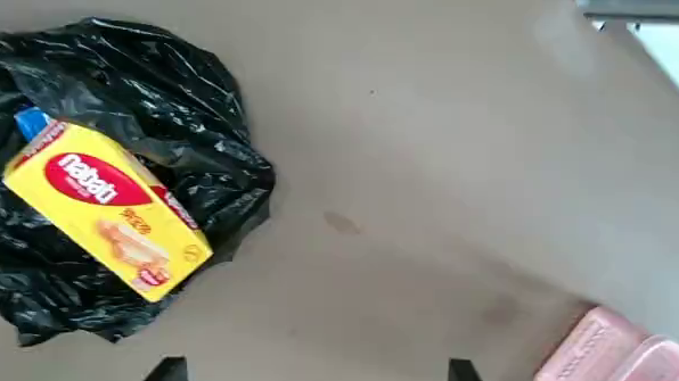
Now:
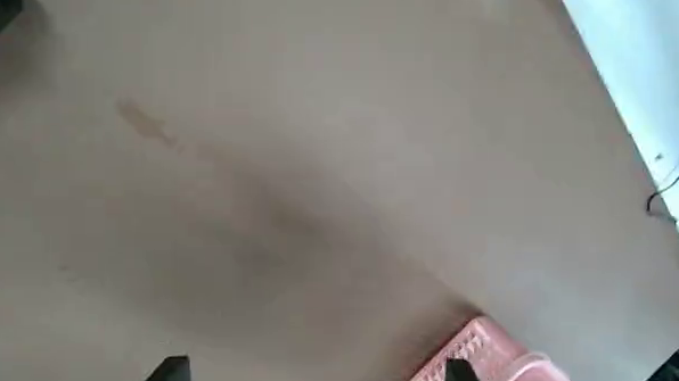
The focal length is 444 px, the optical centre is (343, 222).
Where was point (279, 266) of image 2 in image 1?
[437, 302]
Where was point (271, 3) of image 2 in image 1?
[423, 120]
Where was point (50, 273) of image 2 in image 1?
[285, 339]
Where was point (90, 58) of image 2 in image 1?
[308, 191]
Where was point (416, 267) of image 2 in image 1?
[540, 280]
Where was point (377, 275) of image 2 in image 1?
[510, 293]
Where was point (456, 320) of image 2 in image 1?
[574, 314]
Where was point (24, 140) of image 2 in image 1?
[269, 255]
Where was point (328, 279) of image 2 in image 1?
[474, 303]
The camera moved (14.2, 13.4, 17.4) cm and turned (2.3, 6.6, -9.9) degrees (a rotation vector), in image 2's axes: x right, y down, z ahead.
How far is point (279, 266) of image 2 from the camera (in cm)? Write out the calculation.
Same point in image 1: (437, 302)
Lens distortion: small
With the camera's turn undone = (437, 302) rotated by (-2.3, -6.6, 9.9) degrees = (369, 330)
Parallax in x = 369 - 279 = 90 px
Pixels from centre = 369 - 343 = 26 px
Depth = (focal length × move right - pixels from centre × move ahead) / parallax = (444 × 14.2 - 26 × 17.4) / 90 = (6304.8 - 452.4) / 90 = 5852.4 / 90 = 65.0 cm
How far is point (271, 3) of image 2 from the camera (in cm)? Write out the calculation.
Same point in image 1: (423, 120)
Lens distortion: small
With the camera's turn undone = (423, 120) rotated by (-2.3, -6.6, 9.9) degrees = (385, 151)
Parallax in y = 151 - 3 = 148 px
Pixels from centre = 151 - 222 = -71 px
Depth = (focal length × move down - pixels from centre × move ahead) / parallax = (444 × 13.4 - (-71) × 17.4) / 148 = (5949.6 - (-1235.4)) / 148 = 7185 / 148 = 48.5 cm
